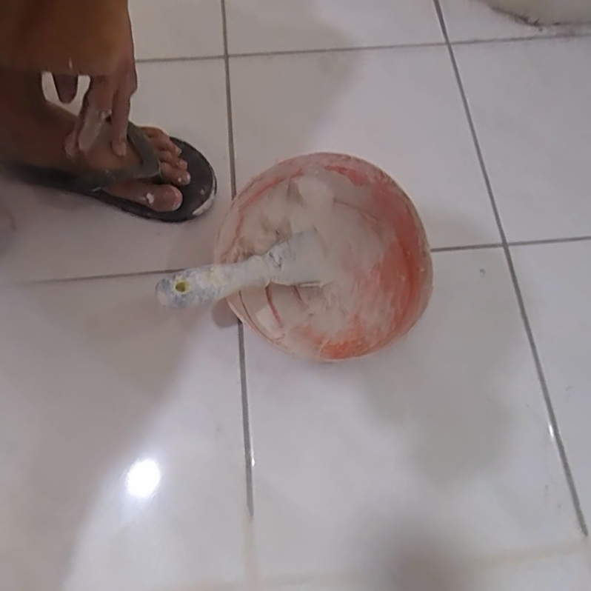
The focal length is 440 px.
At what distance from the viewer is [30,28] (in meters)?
0.36

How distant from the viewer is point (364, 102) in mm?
550

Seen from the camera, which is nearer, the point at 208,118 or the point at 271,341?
the point at 271,341

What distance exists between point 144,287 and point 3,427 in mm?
188

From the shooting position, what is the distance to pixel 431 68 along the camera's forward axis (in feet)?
1.89

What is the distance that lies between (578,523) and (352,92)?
20.69 inches

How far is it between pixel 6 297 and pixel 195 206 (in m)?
0.22

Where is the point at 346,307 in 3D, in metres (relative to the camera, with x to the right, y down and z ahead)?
(0.054, 0.013, 0.459)

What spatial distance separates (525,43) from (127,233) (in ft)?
1.84

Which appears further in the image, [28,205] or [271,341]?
[28,205]

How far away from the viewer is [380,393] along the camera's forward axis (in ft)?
1.46

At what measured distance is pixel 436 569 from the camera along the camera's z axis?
0.38 metres

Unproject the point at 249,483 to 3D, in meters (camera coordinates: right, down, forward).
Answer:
(-0.043, 0.176, 0.409)

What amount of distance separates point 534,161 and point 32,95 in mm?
611

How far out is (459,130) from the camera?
0.54 meters

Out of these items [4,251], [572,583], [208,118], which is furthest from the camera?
[208,118]

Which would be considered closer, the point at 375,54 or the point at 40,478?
the point at 40,478

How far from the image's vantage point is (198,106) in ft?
1.80

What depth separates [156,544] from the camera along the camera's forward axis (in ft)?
1.29

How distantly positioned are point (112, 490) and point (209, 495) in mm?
92

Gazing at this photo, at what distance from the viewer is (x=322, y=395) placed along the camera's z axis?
432mm

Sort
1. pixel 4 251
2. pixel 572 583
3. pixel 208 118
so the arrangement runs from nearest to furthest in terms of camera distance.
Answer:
pixel 572 583 → pixel 4 251 → pixel 208 118

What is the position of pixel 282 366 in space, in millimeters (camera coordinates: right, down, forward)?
(-13, 71, 438)
